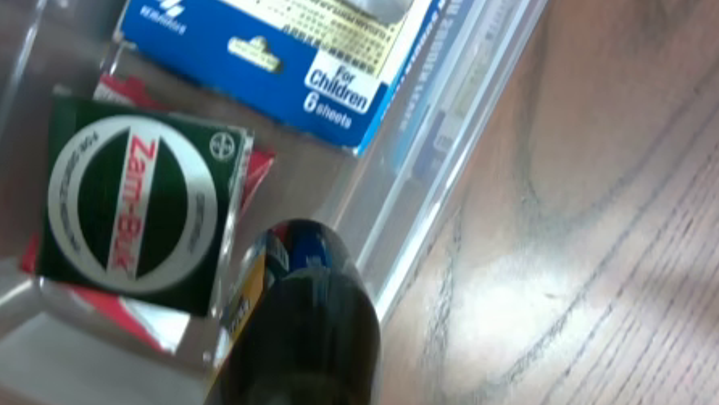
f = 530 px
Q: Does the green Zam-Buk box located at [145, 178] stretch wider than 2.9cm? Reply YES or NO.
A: YES
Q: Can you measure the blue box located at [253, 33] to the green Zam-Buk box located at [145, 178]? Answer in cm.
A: around 6.9cm
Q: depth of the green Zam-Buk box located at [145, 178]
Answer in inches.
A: around 6.4in
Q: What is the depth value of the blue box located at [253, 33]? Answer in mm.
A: around 188mm
